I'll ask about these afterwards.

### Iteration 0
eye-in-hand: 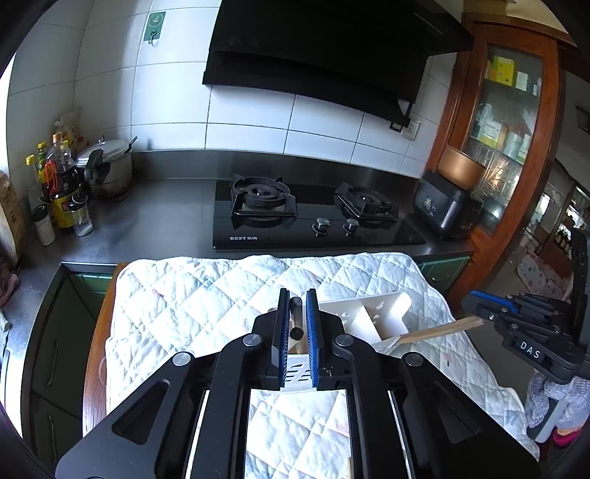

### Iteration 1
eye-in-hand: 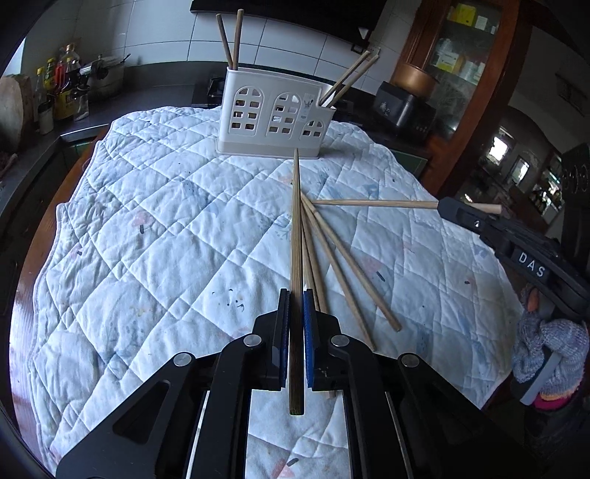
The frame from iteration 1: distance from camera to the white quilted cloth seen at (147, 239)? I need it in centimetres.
19.8cm


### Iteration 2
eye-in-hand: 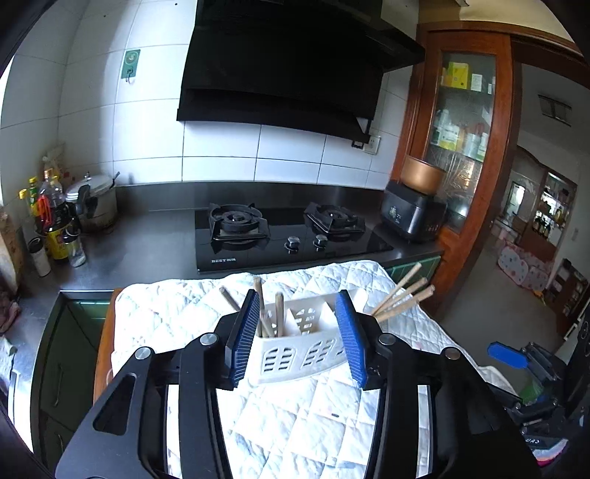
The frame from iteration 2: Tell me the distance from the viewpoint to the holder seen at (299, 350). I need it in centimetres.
28.0cm

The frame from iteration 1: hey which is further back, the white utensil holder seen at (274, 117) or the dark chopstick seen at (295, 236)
the white utensil holder

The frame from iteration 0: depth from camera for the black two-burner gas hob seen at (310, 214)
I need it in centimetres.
76.5cm

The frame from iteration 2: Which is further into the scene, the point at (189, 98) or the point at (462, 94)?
the point at (462, 94)

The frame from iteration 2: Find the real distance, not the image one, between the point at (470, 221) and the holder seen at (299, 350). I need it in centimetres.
106.1cm

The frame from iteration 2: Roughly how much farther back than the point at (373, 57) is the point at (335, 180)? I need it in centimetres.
44.2cm

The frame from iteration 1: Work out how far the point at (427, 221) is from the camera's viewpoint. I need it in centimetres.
38.2cm

